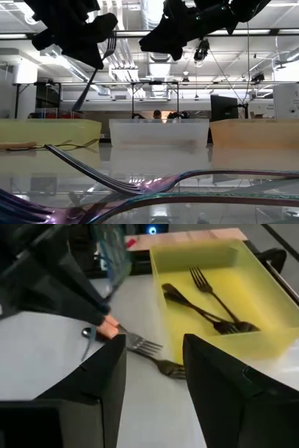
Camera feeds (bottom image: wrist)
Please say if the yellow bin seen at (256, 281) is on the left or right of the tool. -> right
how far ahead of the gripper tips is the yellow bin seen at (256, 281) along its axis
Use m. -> 0.369m
